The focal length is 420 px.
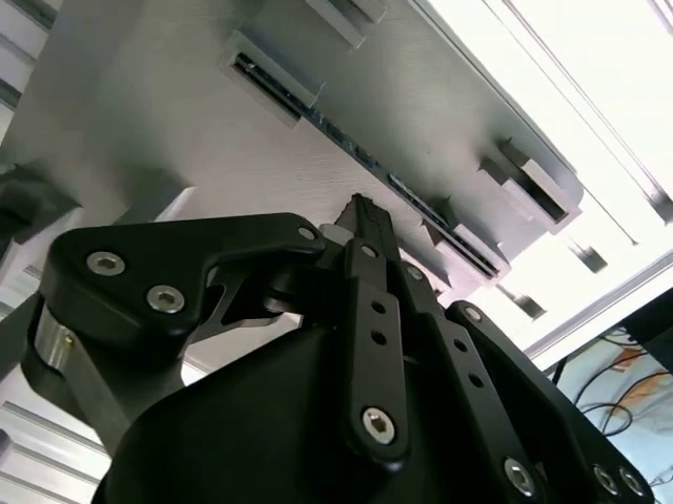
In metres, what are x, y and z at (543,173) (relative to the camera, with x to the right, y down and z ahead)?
(0.080, -0.029, 0.158)

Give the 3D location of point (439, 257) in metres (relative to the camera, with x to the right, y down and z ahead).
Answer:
(0.051, 0.004, 0.204)

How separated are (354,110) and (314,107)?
1.7cm

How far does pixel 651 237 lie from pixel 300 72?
18.8 cm

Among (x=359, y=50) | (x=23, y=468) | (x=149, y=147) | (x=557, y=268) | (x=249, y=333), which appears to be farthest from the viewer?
(x=23, y=468)

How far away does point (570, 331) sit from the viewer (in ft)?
0.777

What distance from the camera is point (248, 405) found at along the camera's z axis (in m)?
0.066

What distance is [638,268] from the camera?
21.5 cm

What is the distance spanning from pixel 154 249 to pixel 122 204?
12.8 cm

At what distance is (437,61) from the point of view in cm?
16.3

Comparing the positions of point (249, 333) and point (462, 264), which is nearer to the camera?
point (462, 264)

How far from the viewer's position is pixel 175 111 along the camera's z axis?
0.174 meters

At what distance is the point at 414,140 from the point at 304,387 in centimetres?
13.1

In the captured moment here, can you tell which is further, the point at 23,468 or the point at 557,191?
the point at 23,468

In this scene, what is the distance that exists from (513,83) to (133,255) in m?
0.160

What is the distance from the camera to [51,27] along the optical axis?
0.160 meters

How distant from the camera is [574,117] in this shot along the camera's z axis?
17.7 cm

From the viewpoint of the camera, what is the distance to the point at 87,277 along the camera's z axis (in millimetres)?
72

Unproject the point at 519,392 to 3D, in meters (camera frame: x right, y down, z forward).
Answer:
(0.045, 0.035, 0.101)

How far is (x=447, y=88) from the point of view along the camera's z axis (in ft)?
0.551

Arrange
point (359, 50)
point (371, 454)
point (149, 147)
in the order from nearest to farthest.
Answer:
point (371, 454), point (359, 50), point (149, 147)

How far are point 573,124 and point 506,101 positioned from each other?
0.033 m

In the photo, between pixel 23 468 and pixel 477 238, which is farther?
pixel 23 468
